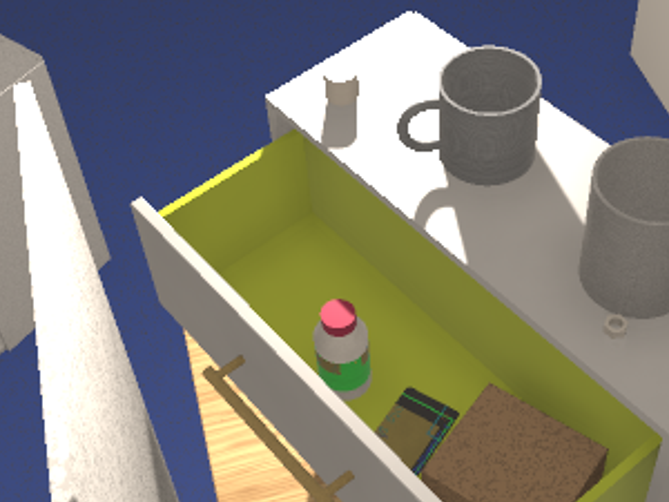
From the camera, how far is the card seen at (415,427)? (Unit: metres) Just the number. Answer: 1.019
Estimate the true distance between the cap seen at (342,81) and the surface at (337,172). (Unit: metres) Just the number. Answer: 0.093
how much deeper in the frame is the surface at (351,500) than the mug seen at (647,253)
(Unit: metres) Just the number. Answer: 0.130
If you stretched a string from the box seen at (511,469) straight to the mug seen at (647,253), how long would it be? (Unit: metres) Just the number. Answer: 0.220
Would you say the box seen at (511,469) lies more than 0.66 m from where the camera is? Answer: yes
How far off is the surface at (94,277) from whoever took this picture? (Unit: metres) Just the number. Answer: 1.666
If you measured from the camera, would the surface at (306,237) or the surface at (52,210) be closer? Answer: surface at (306,237)
Checking: how far is the cap seen at (342,81) from my camera right now? (Unit: metres) Just the number. Answer: 1.036
